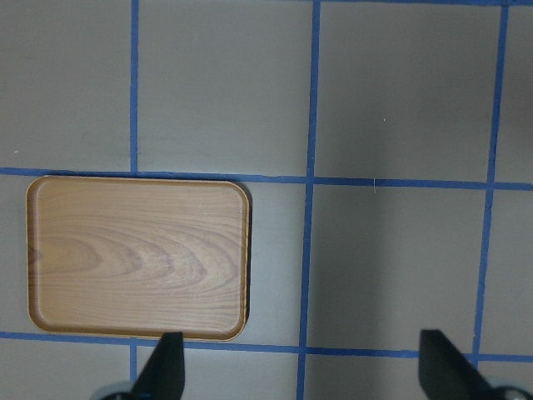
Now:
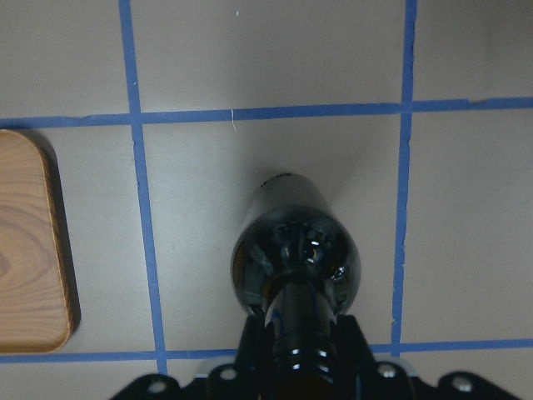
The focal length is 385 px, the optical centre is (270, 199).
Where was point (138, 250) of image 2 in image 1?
[298, 270]
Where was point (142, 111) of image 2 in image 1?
[315, 175]
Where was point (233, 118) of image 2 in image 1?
[375, 185]
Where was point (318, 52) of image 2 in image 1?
[434, 148]
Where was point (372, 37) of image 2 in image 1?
[470, 140]
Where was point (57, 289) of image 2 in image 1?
[236, 294]
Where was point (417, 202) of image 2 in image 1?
[495, 250]
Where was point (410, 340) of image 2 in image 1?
[486, 352]
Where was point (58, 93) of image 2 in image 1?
[261, 161]
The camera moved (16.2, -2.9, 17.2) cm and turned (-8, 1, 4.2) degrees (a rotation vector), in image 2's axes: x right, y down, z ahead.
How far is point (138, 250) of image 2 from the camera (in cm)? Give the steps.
Match in image 1: (298, 270)
Lens distortion: small
Corrected for the turn = (298, 270) rotated by (8, -1, -4.2) degrees = (294, 214)
Parallax in x = 294 - 138 = 156 px
Pixels from centre = 294 - 270 = 24 px
Depth = (focal length * move right - pixels from centre * move ahead) / parallax = (385 * 16.2 - 24 * 17.2) / 156 = (6237 - 412.8) / 156 = 5824.2 / 156 = 37.3 cm
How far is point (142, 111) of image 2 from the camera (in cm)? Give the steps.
Match in image 1: (315, 175)
Lens distortion: small
Corrected for the turn = (315, 175) rotated by (8, -1, -4.2) degrees = (305, 117)
Parallax in x = 305 - 142 = 163 px
Pixels from centre = 305 - 270 = 35 px
Depth = (focal length * move right - pixels from centre * move ahead) / parallax = (385 * 16.2 - 35 * 17.2) / 163 = (6237 - 602) / 163 = 5635 / 163 = 34.6 cm
